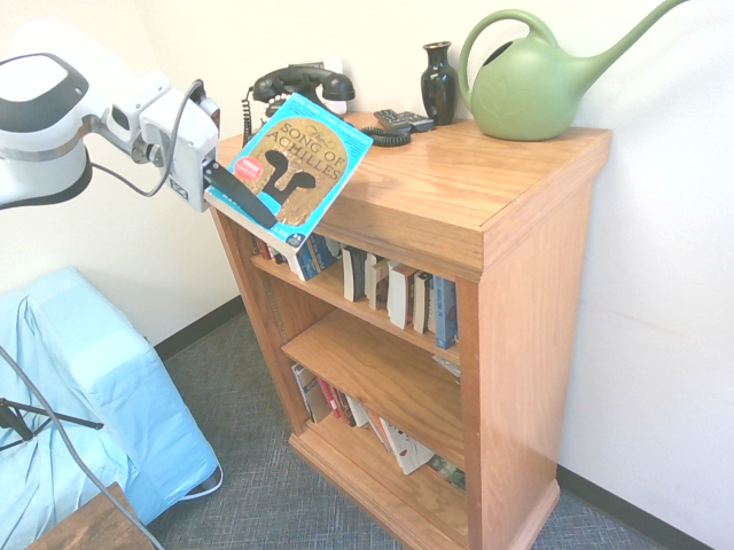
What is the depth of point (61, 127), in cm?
48.6
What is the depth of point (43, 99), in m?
0.463
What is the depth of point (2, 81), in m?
0.455
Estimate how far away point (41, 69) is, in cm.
47.3
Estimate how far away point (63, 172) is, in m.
0.539
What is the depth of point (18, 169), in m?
0.510
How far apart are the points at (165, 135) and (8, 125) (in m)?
0.145
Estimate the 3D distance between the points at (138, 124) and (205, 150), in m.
0.074
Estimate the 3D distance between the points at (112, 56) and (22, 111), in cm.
13.1
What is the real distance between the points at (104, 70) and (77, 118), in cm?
6.5
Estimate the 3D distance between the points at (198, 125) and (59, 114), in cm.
15.0
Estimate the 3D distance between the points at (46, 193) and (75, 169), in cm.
4.8
